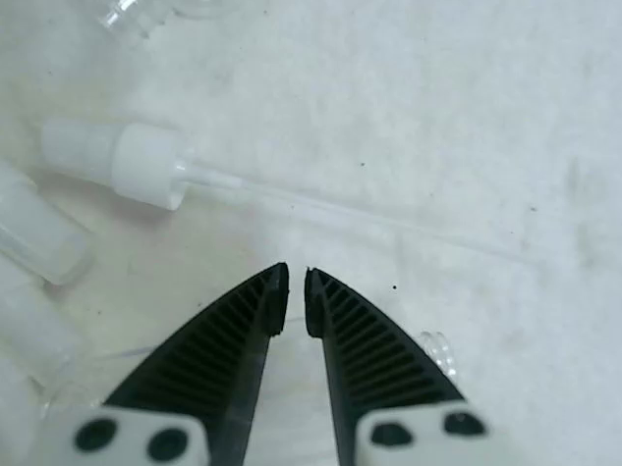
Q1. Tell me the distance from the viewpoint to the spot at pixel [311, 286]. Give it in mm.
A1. 132 mm.

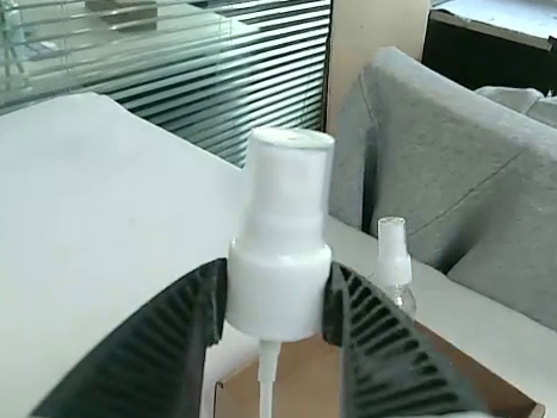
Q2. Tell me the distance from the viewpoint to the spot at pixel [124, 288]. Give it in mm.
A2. 457 mm.

